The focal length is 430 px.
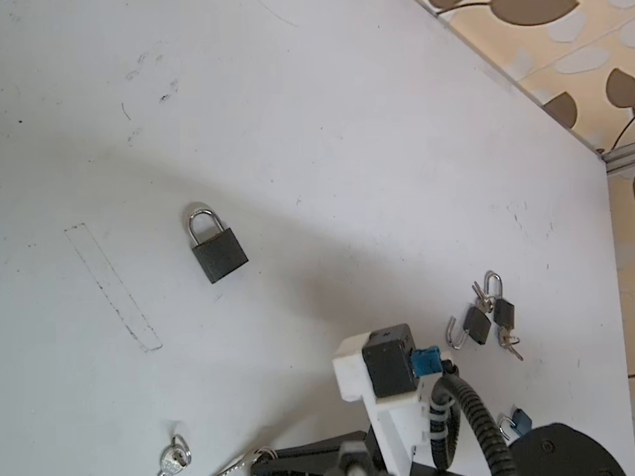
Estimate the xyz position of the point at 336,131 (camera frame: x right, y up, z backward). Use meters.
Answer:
(0.023, 0.099, -0.433)

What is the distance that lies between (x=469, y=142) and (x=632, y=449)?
0.540m

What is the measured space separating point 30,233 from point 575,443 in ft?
1.065

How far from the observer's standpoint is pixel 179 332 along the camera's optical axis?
31.2 cm

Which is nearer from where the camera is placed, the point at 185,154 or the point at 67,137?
the point at 67,137

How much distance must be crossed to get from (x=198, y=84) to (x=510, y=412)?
0.466m

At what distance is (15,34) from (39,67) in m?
0.022

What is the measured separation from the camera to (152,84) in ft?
1.126

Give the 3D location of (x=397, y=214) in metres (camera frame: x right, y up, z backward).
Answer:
(0.088, 0.023, -0.454)

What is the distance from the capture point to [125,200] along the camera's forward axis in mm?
314

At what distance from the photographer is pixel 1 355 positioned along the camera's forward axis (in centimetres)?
26.0

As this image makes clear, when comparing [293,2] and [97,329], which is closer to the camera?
[97,329]

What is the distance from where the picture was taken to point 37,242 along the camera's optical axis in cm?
28.2

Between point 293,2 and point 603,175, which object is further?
point 603,175

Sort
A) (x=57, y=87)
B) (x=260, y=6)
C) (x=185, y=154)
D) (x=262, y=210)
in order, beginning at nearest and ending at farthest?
(x=57, y=87)
(x=185, y=154)
(x=262, y=210)
(x=260, y=6)

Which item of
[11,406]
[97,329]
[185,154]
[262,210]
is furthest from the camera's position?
[262,210]

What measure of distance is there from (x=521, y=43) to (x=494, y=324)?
407 mm

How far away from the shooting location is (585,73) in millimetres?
663

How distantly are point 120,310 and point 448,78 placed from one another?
470mm

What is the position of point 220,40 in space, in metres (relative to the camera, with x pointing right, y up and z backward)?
(-0.079, 0.156, -0.384)

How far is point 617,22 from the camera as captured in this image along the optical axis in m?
0.574

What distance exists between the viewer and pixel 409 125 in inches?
19.59

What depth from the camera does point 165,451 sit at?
11.41 inches
